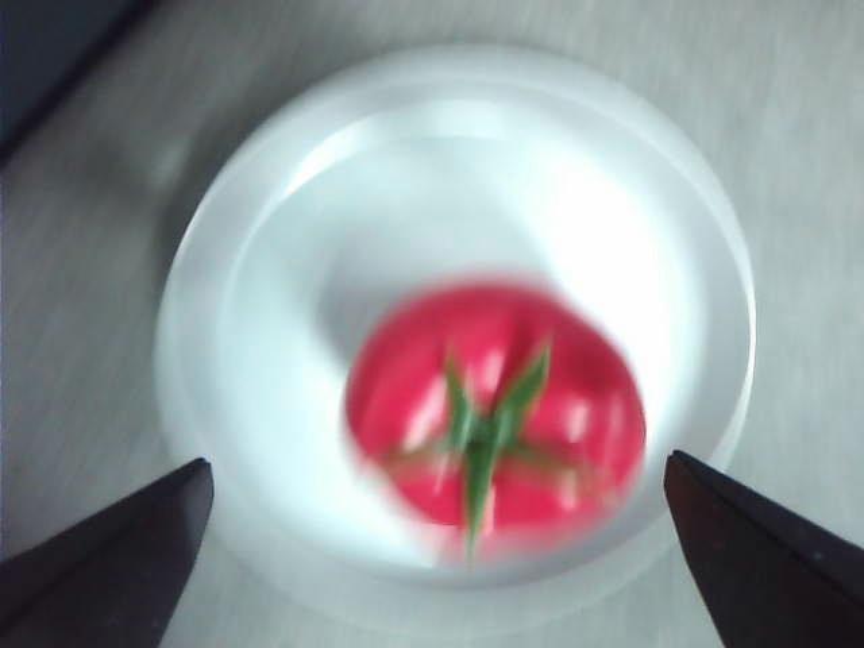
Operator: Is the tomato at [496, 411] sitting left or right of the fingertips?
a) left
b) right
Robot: b
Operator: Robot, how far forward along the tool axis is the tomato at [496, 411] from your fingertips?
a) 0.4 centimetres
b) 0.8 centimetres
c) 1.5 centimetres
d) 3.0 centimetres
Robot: d
